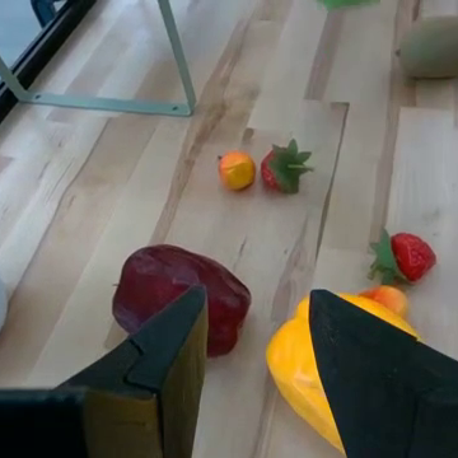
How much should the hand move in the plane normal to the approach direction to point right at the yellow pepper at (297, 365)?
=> right 2.7 cm / down 7.5 cm
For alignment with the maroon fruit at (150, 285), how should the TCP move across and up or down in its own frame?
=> left 5.1 cm / down 5.5 cm
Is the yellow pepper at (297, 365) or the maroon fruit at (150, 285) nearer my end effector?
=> the yellow pepper
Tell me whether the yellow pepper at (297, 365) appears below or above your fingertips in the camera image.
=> below
